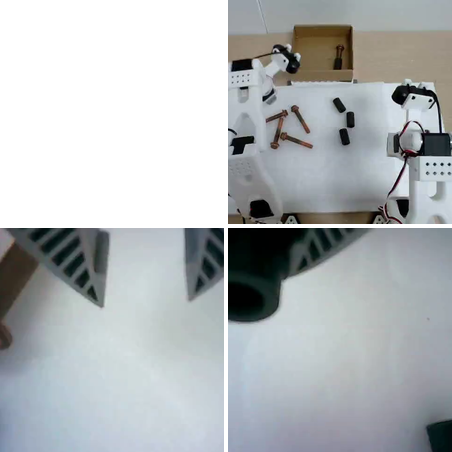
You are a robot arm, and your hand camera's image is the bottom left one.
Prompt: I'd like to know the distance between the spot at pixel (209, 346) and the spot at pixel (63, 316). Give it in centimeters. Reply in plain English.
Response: The 3D distance between the spot at pixel (209, 346) and the spot at pixel (63, 316) comes to 10.5 centimetres.

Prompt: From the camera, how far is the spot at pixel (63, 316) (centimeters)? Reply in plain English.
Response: From the viewpoint of this photo, the spot at pixel (63, 316) is 14.8 centimetres away.

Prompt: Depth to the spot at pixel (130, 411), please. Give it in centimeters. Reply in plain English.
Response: From the lens, the spot at pixel (130, 411) is about 18.2 centimetres away.

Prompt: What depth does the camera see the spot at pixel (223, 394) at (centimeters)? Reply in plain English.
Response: Looking through the camera, the spot at pixel (223, 394) is about 17.3 centimetres away.

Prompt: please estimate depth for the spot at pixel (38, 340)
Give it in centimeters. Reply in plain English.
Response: The range from the camera to the spot at pixel (38, 340) is 15.6 centimetres.

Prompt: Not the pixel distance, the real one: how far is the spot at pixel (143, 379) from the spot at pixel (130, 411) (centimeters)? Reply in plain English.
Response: Between the spot at pixel (143, 379) and the spot at pixel (130, 411), the distance is 3.3 centimetres.

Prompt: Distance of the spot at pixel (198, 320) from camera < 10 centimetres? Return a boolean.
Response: false

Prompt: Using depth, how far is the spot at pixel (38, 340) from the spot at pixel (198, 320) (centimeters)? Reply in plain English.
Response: Measured point to point, the spot at pixel (38, 340) and the spot at pixel (198, 320) are 11.3 centimetres apart.

